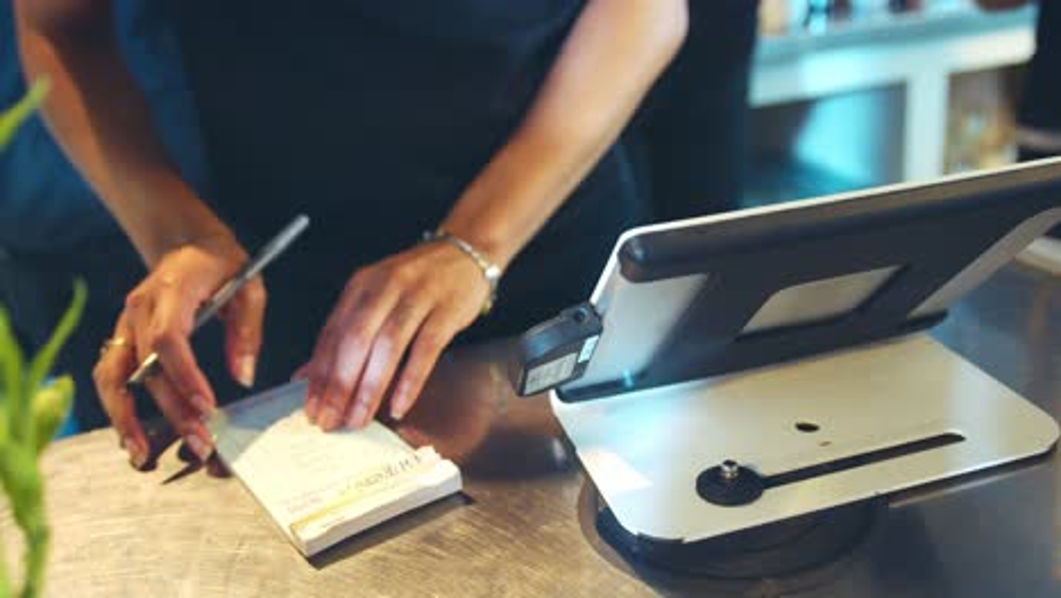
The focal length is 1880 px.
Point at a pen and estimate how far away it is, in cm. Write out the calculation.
Location: (230, 288)
Opposite edges: (128, 386), (307, 218)
Size in the image = sqrt((307 - 128)^2 + (386 - 218)^2) = 245 px
True size ≈ 15.3 cm
Depth = focal length * true size / size in the image = 1880 * 15.3 / 245 = 117.4 cm
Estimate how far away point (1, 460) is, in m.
0.724
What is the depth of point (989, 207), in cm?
98.3
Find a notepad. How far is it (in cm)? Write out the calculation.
Location: (325, 470)
Opposite edges: (214, 438), (459, 490)
Size in the image = sqrt((459 - 214)^2 + (490 - 438)^2) = 250 px
True size ≈ 14.0 cm
Depth = focal length * true size / size in the image = 1880 * 14.0 / 250 = 105.3 cm
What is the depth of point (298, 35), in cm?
124.3
